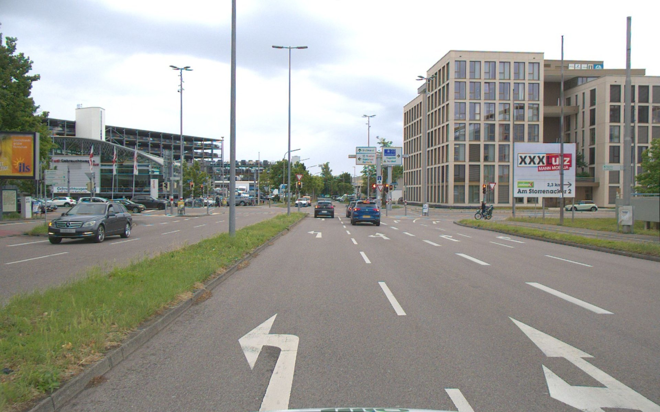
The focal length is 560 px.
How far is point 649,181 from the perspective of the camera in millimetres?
51473

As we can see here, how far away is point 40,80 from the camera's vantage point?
149ft

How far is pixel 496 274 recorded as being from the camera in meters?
11.8

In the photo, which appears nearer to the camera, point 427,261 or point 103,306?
point 103,306

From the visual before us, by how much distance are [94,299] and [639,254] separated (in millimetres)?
15854

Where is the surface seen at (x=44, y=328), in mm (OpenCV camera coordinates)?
(-2917, 1203, 5568)

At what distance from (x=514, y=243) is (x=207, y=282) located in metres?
15.2

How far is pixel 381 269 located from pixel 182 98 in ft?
159

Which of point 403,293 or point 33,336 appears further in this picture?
point 403,293

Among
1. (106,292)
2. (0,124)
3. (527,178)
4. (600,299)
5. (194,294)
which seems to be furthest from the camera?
(527,178)

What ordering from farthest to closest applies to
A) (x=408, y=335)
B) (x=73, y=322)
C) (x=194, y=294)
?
(x=194, y=294), (x=408, y=335), (x=73, y=322)

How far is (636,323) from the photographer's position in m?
7.18

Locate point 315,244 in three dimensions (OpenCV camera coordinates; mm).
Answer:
(-672, 1344, 18728)

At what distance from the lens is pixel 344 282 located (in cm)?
1042

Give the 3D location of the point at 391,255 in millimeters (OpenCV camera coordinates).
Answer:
(1570, 1416, 15507)

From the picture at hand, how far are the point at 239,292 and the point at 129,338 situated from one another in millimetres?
3516

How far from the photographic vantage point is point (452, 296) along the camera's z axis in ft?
29.7

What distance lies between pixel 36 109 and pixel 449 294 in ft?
164

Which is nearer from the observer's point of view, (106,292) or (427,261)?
(106,292)

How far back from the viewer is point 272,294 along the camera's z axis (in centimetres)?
893

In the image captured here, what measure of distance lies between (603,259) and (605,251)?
313cm

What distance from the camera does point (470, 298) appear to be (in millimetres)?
8812

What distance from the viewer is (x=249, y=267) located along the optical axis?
40.1 ft
